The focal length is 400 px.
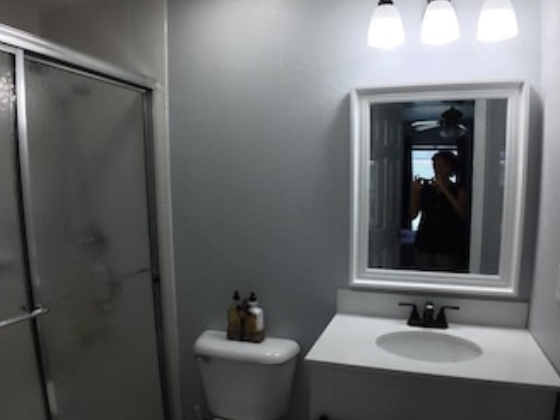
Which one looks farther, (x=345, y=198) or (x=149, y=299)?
(x=149, y=299)

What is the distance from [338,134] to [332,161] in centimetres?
11

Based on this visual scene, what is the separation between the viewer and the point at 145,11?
6.33ft

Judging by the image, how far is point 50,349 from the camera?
1508mm

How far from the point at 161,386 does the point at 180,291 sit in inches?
21.2

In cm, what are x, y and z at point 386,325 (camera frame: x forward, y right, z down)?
(154, 42, 47)

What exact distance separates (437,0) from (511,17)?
0.24 meters

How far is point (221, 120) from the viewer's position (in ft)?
5.98

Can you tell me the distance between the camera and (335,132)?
5.48 feet

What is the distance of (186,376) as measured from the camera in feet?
6.43

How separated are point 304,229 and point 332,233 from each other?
4.7 inches

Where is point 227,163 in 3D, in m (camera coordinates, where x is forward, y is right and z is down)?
(1.82, -0.23, -0.20)

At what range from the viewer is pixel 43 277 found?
58.9 inches

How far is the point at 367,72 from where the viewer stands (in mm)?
1630

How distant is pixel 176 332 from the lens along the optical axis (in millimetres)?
1967

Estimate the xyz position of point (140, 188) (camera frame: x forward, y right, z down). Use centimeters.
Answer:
(194, -67, -9)

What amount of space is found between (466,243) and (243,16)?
1.31 meters

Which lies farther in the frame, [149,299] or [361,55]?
[149,299]

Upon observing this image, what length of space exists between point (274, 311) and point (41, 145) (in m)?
1.14

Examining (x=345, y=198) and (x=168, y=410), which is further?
(x=168, y=410)

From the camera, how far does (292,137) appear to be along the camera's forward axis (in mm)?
1724
